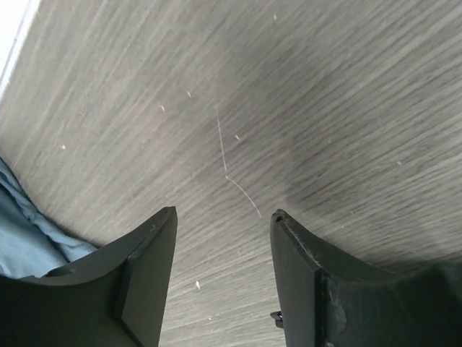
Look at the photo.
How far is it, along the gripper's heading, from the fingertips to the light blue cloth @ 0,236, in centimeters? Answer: It's 5.4 cm.
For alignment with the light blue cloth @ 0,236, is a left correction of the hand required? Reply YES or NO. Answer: YES.
